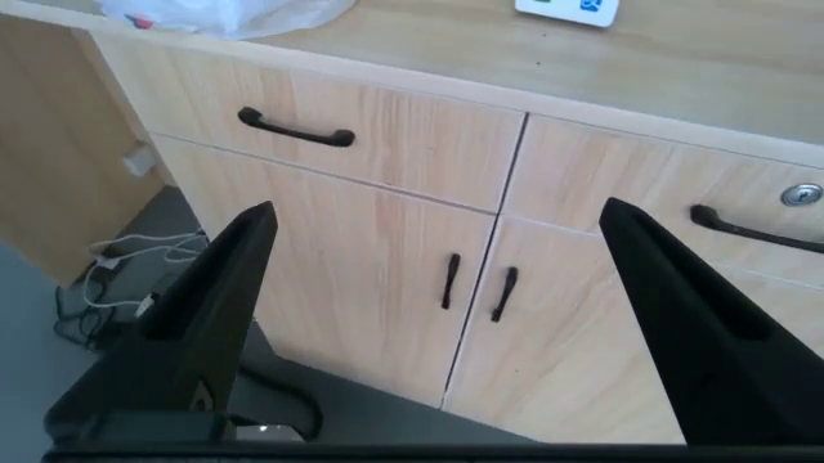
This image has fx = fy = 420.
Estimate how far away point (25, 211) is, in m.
1.12
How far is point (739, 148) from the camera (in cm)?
33.5
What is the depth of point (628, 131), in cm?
34.9
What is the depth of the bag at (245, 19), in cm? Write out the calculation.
Real size ≈ 17.5 cm
Edges: (121, 19), (331, 19)
Size in pixels = 331 - 121 = 210 px
Depth = focal length · real size / size in pixels = 420 · 17.5 / 210 = 35.0 cm
